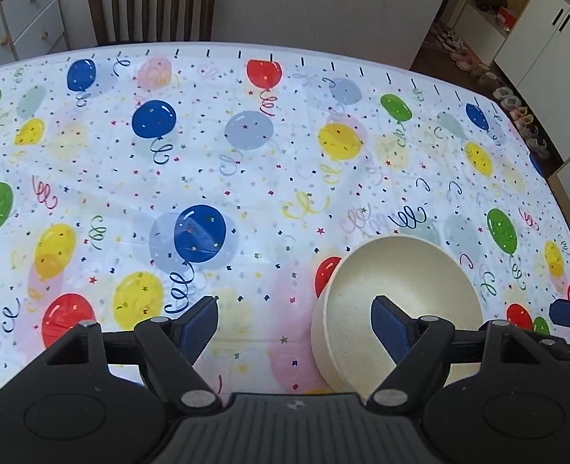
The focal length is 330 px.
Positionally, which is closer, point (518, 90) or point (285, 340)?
point (285, 340)

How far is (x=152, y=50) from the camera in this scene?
1.052ft

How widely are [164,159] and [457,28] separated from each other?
9.829 ft

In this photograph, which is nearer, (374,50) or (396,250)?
(396,250)

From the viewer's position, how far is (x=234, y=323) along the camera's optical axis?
210mm

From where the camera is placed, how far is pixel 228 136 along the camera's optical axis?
0.28m

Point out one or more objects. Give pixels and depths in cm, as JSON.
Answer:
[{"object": "balloon-print tablecloth", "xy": [255, 177], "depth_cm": 26.8}]

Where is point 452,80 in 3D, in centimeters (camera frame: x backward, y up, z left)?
(-184.1, 101.8, -113.2)

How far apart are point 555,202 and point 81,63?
2.068 feet

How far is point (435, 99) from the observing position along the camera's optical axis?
1.222 feet

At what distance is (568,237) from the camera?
1.018 ft

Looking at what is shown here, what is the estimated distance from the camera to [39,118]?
258 millimetres

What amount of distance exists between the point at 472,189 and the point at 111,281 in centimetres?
34.8

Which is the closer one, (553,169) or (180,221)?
(180,221)

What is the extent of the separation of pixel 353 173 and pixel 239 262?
0.431 feet

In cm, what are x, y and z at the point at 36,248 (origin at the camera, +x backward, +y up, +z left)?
(-20.4, -1.5, 19.6)

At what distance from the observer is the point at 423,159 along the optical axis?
1.033ft

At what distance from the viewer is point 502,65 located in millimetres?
1771
